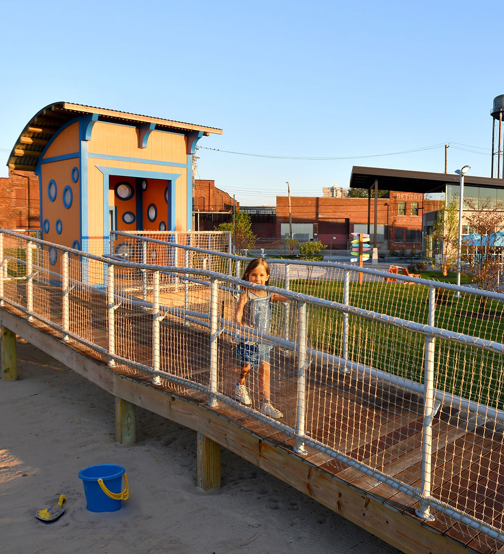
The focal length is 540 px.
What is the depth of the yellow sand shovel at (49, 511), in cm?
426.6
